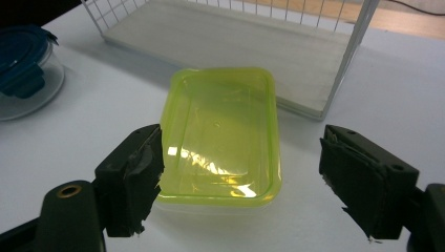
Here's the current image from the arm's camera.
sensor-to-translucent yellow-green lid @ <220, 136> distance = 252 mm
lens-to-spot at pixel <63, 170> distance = 263 mm
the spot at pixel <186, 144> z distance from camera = 250 mm
